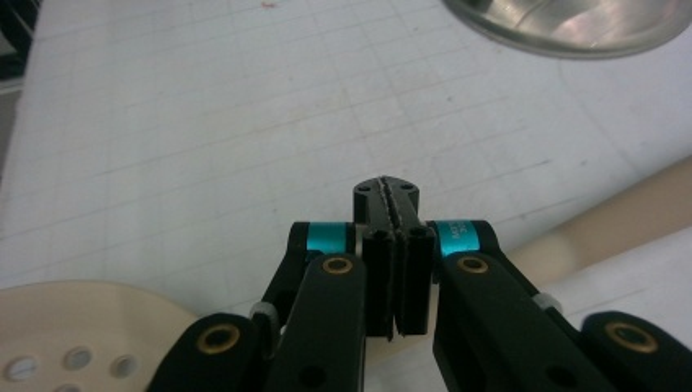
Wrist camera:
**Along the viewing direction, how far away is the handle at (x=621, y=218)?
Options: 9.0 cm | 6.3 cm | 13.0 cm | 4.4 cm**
13.0 cm

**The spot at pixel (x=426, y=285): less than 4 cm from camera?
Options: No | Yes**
No

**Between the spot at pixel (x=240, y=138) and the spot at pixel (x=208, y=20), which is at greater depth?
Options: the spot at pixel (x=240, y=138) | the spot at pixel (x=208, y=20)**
the spot at pixel (x=208, y=20)

